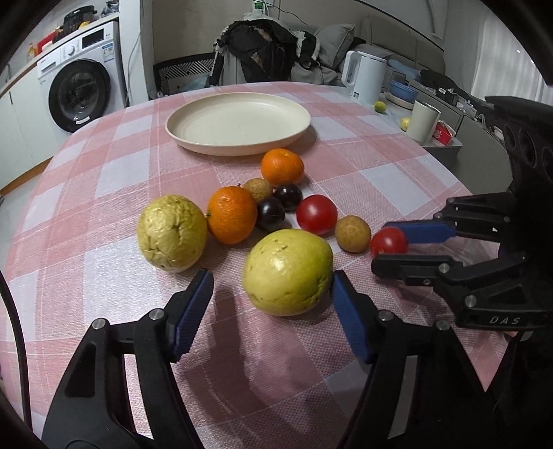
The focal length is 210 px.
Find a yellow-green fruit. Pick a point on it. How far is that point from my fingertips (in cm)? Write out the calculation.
Where the fingertips would meet: at (270, 271), depth ≈ 13.1 cm
Yellow-green fruit: at (287, 273), depth ≈ 9.6 cm
Ahead = object depth - fingertip depth = 9.6 - 13.1 = -3.5 cm
Right of the fingertips ≈ 0.8 cm
Down from the fingertips ≈ -0.8 cm
Total distance = √(ahead² + right² + down²) = √((-3.5)² + 0.8² + (-0.8)²) = 3.7 cm
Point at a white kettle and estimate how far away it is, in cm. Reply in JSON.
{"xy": [363, 74], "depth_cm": 66.6}
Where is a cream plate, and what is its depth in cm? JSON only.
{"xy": [237, 123], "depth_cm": 28.4}
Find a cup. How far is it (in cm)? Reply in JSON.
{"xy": [425, 117], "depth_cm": 45.4}
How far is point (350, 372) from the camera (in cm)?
9.6
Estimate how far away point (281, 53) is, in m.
0.873
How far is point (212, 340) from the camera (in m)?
0.108
